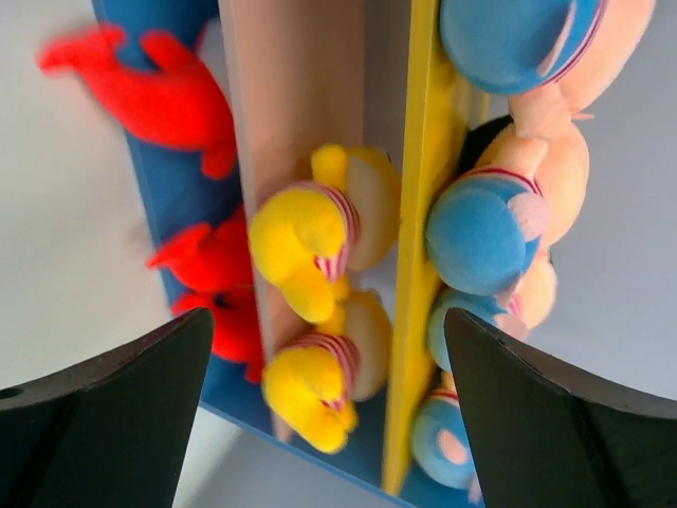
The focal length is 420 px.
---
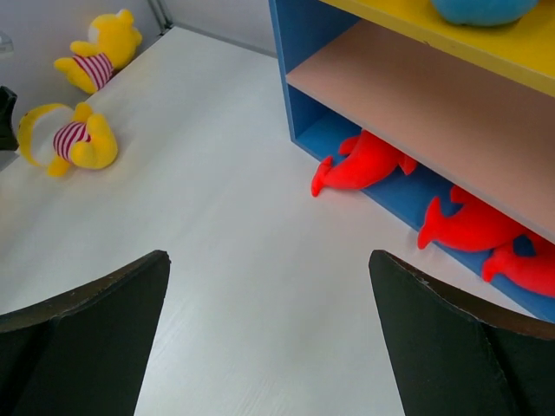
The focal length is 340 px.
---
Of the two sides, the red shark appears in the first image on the left.
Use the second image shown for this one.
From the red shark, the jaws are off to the left as seen in the photo.
